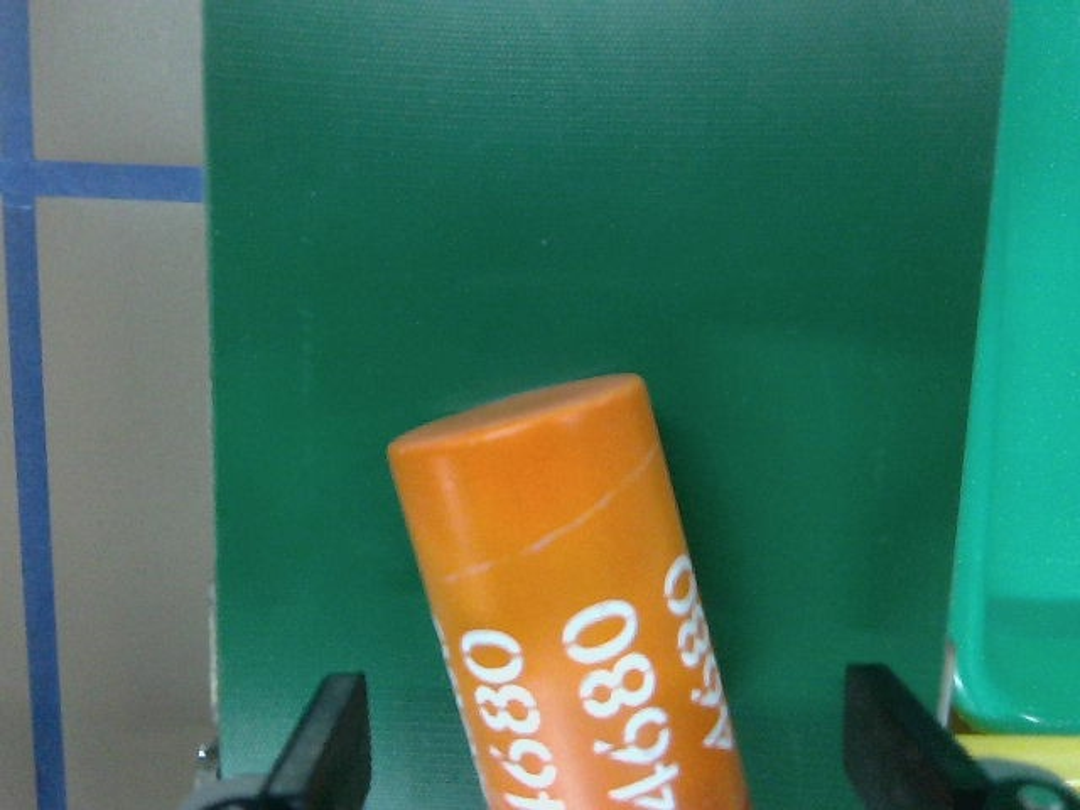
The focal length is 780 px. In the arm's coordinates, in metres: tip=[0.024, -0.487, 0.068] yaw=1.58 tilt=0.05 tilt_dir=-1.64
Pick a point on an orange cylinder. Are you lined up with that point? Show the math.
Orange cylinder: pixel (537, 502)
Going straight down, the gripper lands at: (602, 693)
Error right in the image ≈ -0.010 m
Error up in the image ≈ 0.048 m
Image right, in the arm's axes = (cos(yaw), sin(yaw)) = (cos(1.58), sin(1.58)) = (-0.009, 1.000)
Image up, in the arm's axes = (-sin(yaw), cos(yaw)) = (-1.000, -0.009)
Move = error right × image right + error up × image up = -0.010 × (-0.009, 1.000) + 0.048 × (-1.000, -0.009) = (-0.048, -0.010) m
New position = tip + move = (0.024, -0.487) + (-0.048, -0.010) = (-0.024, -0.497) m
Length of the move = √((-0.048)² + (-0.010)²) = 0.049 m
Lined up (within 0.02 m)? 0.049 ≥ 0.02, so no
